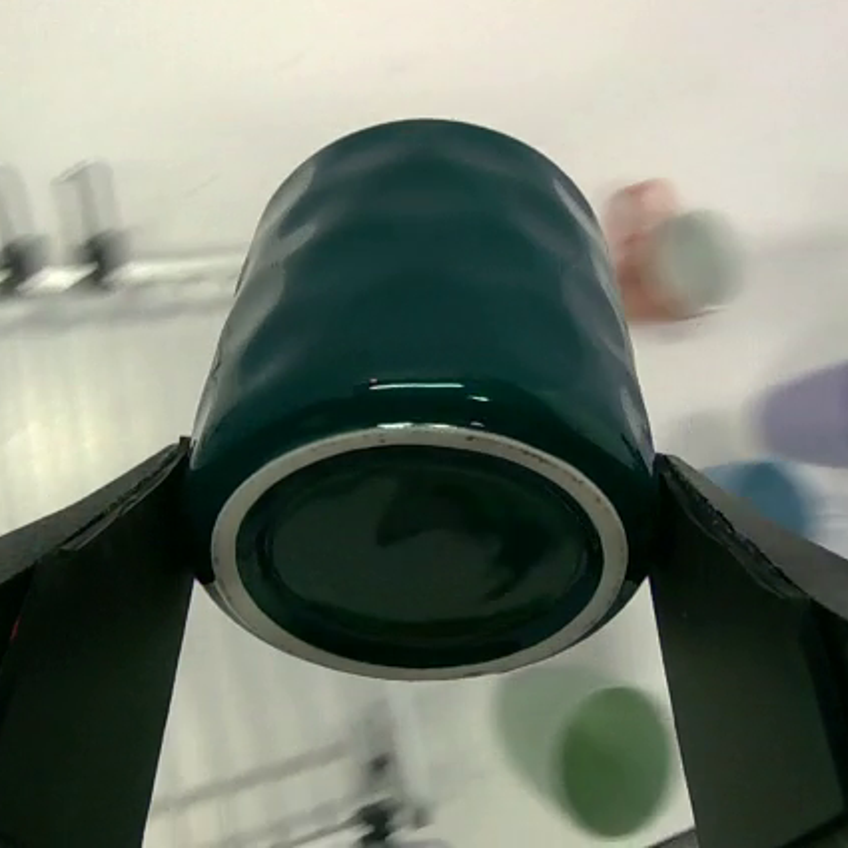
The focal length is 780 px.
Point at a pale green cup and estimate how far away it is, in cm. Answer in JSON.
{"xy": [587, 739], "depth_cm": 44.2}
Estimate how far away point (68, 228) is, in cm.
45.5
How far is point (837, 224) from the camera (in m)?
0.690
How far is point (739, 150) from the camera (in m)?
0.662
